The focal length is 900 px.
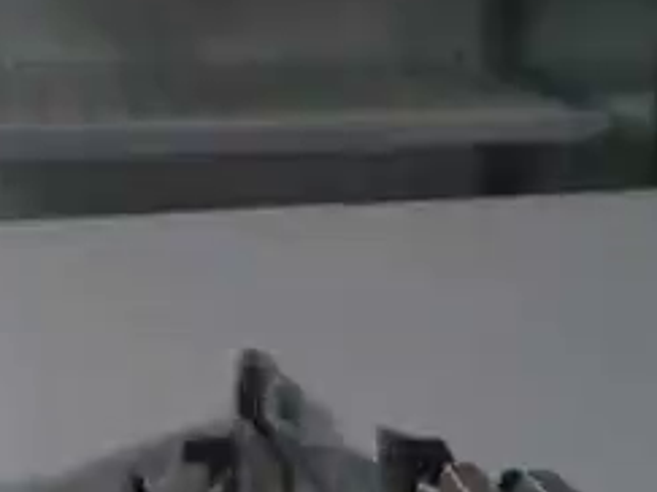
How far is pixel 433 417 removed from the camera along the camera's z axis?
37.7cm

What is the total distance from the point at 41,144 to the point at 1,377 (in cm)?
72.4

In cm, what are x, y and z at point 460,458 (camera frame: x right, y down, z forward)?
(5.0, 8.2, 35.1)

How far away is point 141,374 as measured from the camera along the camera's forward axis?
1.297 ft

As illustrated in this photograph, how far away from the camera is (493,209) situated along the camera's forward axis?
0.65 metres

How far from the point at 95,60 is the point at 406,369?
114.2 centimetres

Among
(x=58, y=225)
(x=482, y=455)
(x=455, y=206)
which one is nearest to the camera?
(x=482, y=455)

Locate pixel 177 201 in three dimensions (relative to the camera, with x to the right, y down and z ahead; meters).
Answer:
(-0.260, -0.076, 1.507)

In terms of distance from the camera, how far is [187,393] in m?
0.38

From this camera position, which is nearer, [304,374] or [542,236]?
[304,374]

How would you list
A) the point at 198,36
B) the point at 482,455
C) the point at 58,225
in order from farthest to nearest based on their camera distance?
the point at 198,36
the point at 58,225
the point at 482,455

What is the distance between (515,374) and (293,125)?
0.77 m

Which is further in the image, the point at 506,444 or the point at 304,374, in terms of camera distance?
the point at 304,374

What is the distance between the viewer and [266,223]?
592mm

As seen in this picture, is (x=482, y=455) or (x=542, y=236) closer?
(x=482, y=455)

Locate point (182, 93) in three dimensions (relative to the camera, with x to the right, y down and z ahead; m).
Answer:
(-0.210, -0.218, 1.259)

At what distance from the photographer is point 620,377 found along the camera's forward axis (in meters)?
0.42

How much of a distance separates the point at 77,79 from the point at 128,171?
212 millimetres

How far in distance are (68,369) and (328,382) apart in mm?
116

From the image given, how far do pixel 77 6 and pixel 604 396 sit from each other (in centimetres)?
119.1

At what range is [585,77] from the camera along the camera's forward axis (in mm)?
1392

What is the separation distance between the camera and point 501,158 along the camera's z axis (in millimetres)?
1634

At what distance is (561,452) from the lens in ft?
1.17
